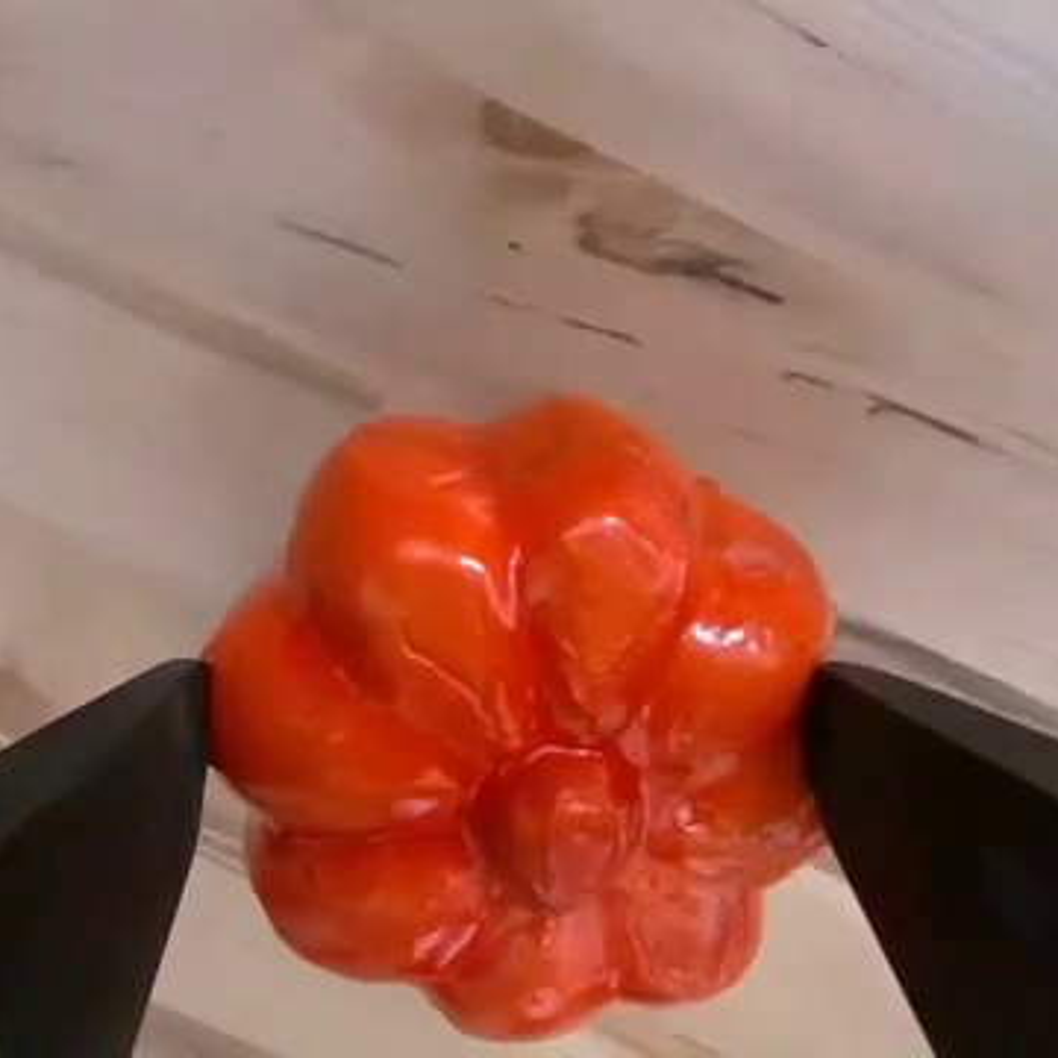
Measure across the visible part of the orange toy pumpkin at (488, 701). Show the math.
Actual size: about 6.7 cm
Edge pixels: (275, 571), (779, 879)
Apparent size = sqrt((779 - 275)^2 + (879 - 571)^2) = 591 px
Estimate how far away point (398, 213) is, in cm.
13.9
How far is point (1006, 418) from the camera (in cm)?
14.1
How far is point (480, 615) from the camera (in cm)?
9.7
